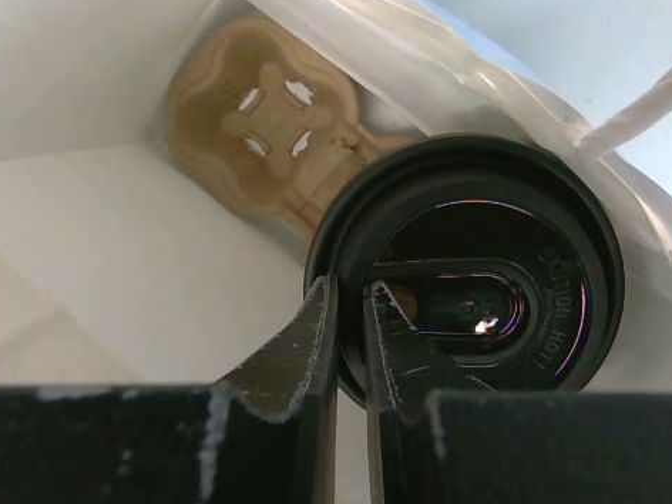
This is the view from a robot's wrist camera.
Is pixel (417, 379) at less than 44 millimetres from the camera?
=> nope
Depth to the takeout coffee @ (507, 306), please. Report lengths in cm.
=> 15 centimetres
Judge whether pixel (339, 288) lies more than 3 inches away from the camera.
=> yep
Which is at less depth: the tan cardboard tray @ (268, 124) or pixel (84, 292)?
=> pixel (84, 292)
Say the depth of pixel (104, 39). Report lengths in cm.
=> 23 centimetres
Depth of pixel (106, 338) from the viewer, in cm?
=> 18 centimetres
